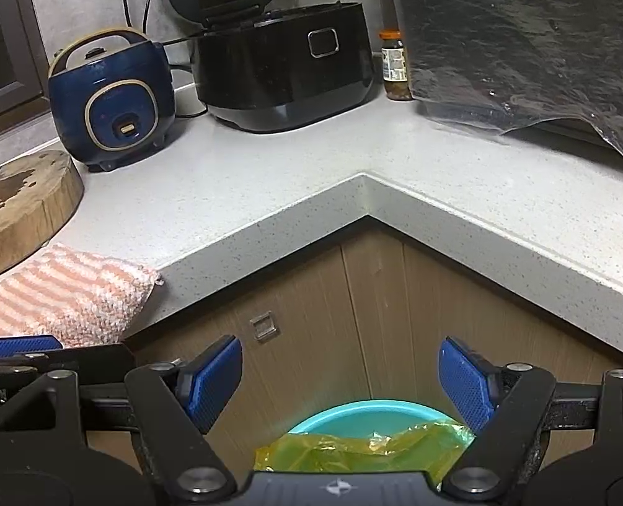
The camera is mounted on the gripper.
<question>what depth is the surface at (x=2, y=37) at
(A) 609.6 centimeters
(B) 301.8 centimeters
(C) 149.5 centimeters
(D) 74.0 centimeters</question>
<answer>(D) 74.0 centimeters</answer>
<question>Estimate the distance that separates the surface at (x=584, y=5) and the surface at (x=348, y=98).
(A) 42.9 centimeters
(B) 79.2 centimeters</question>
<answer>(A) 42.9 centimeters</answer>
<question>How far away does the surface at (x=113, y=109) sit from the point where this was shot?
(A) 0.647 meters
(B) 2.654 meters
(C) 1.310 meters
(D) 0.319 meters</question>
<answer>(A) 0.647 meters</answer>
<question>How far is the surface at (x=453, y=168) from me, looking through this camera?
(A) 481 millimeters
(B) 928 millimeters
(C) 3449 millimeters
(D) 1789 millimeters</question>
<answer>(A) 481 millimeters</answer>
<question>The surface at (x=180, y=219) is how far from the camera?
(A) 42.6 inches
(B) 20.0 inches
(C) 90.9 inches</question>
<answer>(B) 20.0 inches</answer>
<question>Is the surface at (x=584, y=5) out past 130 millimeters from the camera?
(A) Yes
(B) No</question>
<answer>(A) Yes</answer>
